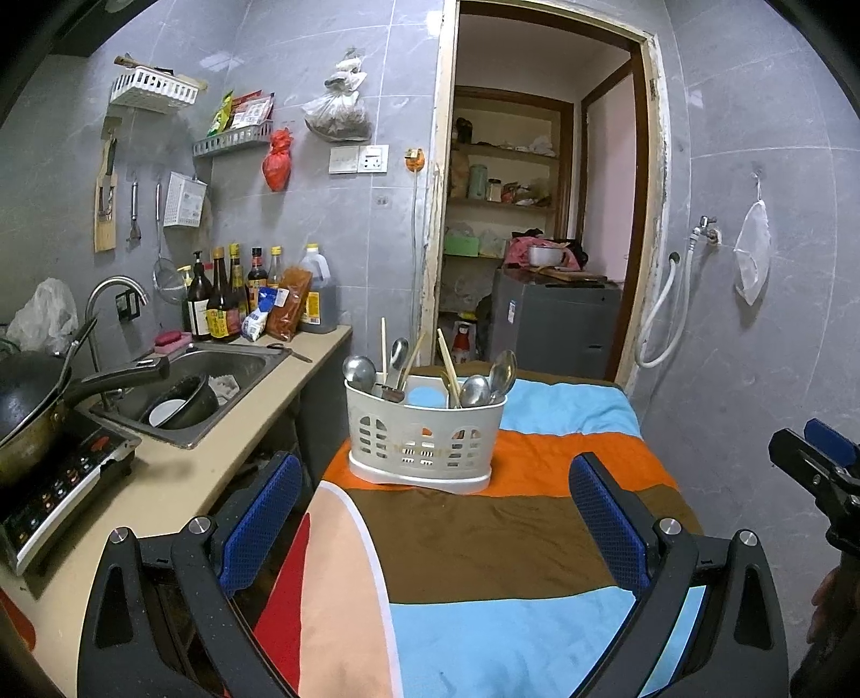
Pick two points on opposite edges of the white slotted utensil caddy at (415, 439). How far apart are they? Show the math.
Real size ≈ 17.5 cm
Endpoints: (350, 434), (493, 446)
Size in the image = √((493 − 350)² + (446 − 434)²) = 144 px
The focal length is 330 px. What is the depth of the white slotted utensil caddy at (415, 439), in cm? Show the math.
Distance = focal length × real size / size in the image = 330 × 17.5 / 144 = 40.1 cm
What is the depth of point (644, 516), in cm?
6.6
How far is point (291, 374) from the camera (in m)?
0.657
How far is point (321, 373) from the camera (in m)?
1.053
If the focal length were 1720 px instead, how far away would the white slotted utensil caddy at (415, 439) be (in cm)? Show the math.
Distance = focal length × real size / size in the image = 1720 × 17.5 / 144 = 209.0 cm
